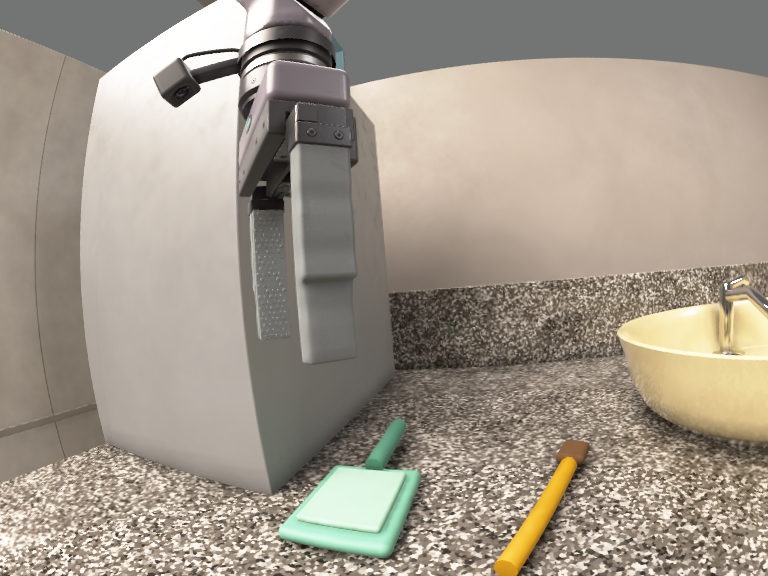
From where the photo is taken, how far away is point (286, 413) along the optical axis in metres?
0.394

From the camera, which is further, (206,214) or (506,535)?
(206,214)

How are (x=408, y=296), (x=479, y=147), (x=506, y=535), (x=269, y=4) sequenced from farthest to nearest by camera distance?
(x=479, y=147)
(x=408, y=296)
(x=506, y=535)
(x=269, y=4)

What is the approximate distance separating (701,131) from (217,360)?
1.601 metres

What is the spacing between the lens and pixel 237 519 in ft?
0.954

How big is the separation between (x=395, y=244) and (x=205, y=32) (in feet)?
3.069

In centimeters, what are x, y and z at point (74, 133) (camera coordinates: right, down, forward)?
(-92.0, -45.9, 73.4)

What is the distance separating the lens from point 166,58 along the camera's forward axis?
376 mm

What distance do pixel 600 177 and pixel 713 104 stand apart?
670mm

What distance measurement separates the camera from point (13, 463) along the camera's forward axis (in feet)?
1.587

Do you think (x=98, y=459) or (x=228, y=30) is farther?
(x=98, y=459)

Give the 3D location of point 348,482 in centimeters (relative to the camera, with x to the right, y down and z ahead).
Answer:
(-3.6, 19.9, 33.5)

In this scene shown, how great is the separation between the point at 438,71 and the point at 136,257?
1.201 m

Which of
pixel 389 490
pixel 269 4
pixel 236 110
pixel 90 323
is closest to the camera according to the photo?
pixel 269 4

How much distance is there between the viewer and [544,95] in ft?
3.497

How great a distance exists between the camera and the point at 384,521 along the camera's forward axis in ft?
0.874

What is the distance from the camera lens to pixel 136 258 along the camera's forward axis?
1.269 feet

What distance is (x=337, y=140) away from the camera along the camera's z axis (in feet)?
0.507

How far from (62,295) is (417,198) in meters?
1.153

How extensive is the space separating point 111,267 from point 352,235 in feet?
1.442

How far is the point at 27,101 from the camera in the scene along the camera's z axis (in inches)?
21.73

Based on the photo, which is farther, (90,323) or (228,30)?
(90,323)

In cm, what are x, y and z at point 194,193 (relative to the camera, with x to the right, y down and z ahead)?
(-20.9, -10.4, 35.5)
